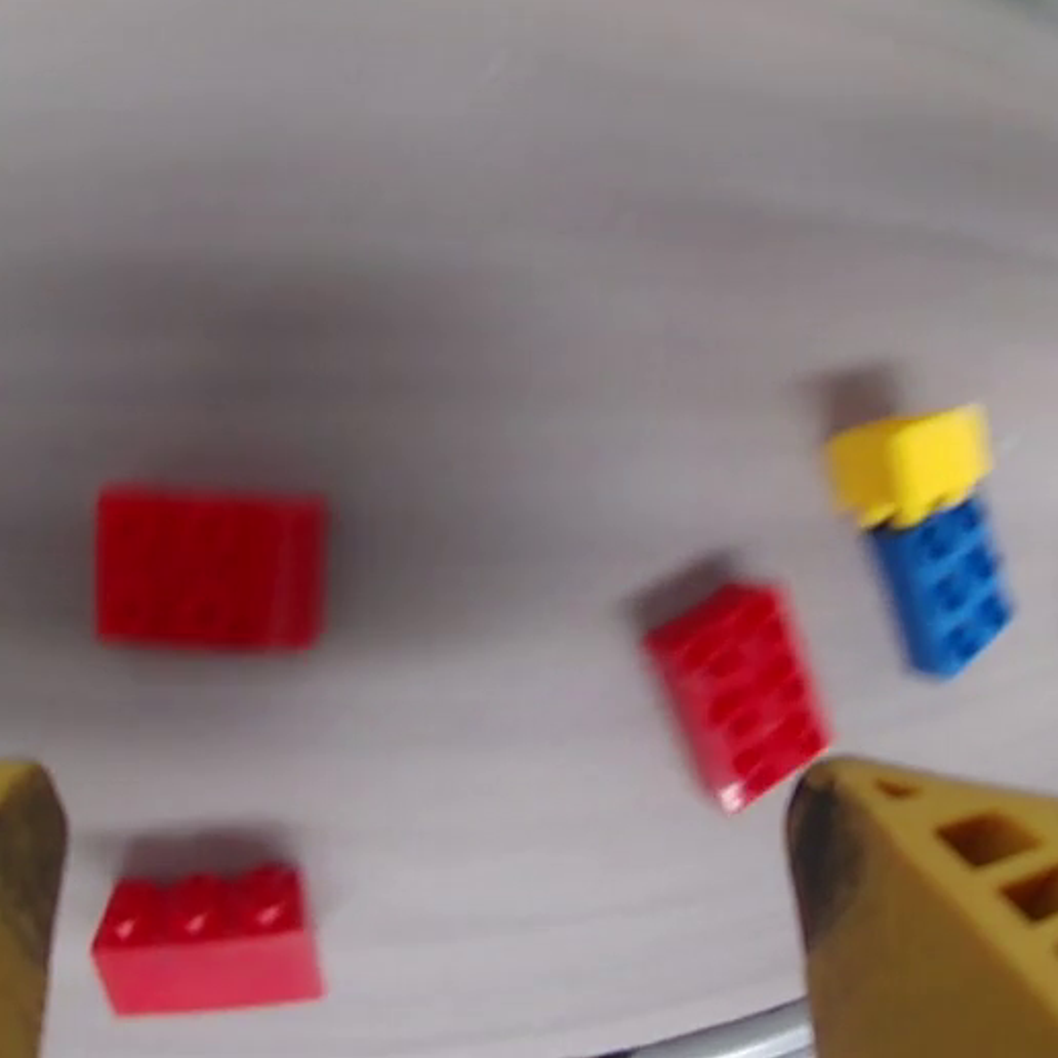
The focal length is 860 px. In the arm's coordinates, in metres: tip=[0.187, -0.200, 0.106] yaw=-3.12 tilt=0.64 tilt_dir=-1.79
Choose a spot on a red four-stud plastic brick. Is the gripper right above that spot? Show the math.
Red four-stud plastic brick: pixel (730, 659)
Spot straight below the gripper: (337, 682)
Offset right in the picture ≈ 0.087 m
Offset up in the picture ≈ 0.004 m
Picture right, in the arm's axes = (cos(yaw), sin(yaw)) = (cos(-3.12), sin(-3.12)) = (-1.000, -0.022)
Picture up, in the arm's axes = (-sin(yaw), cos(yaw)) = (0.022, -1.000)
Move = offset right × picture right + offset up × picture up = 0.087 × (-1.000, -0.022) + 0.004 × (0.022, -1.000) = (-0.087, -0.006) m
Goal = tip + move = (0.187, -0.200) + (-0.087, -0.006) = (0.100, -0.206) m
Length of the move = √((-0.087)² + (-0.006)²) = 0.087 m
Lined up (within 0.02 m)? 0.087 ≥ 0.02, so no
